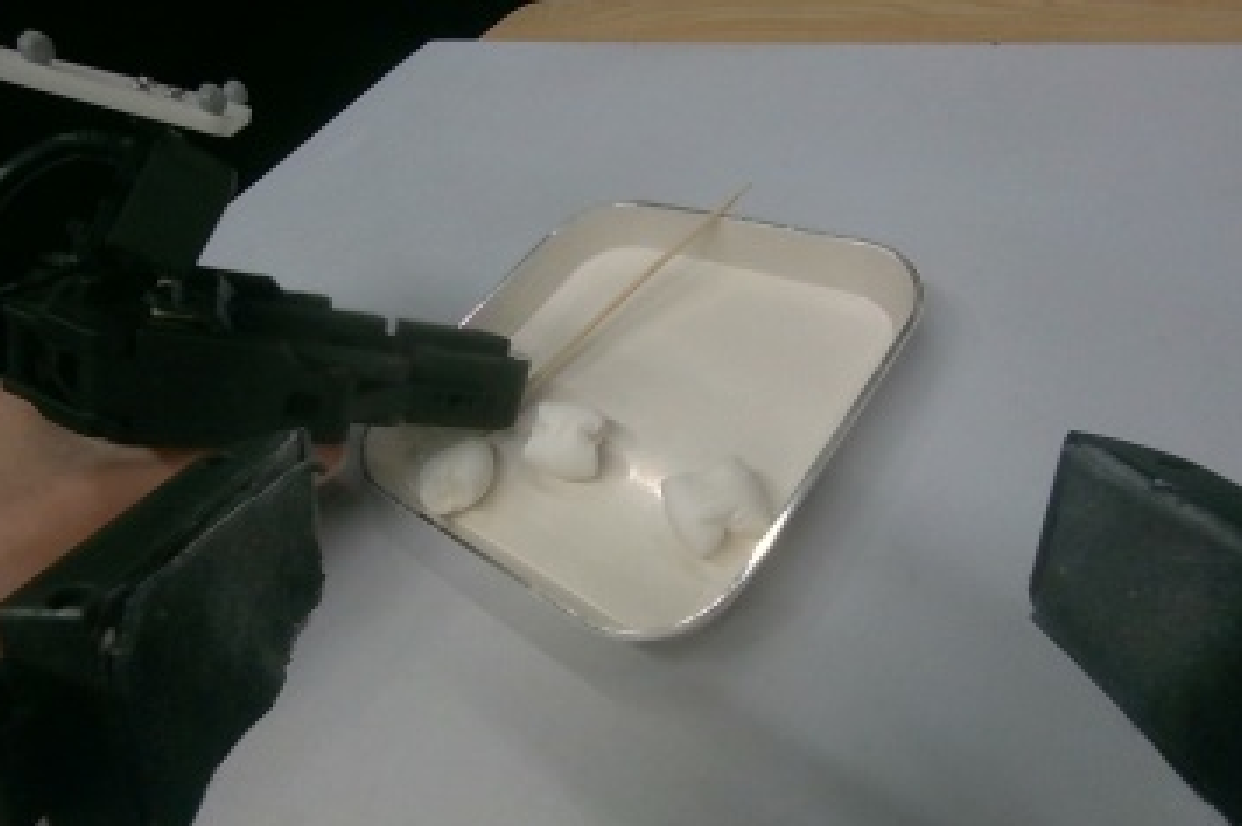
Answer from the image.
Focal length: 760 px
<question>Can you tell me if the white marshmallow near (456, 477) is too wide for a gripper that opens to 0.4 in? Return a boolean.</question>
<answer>True</answer>
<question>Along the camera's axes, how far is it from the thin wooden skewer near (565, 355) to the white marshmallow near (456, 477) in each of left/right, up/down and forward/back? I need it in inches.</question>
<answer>Left 1.4 in, down 1.7 in and back 1.2 in</answer>
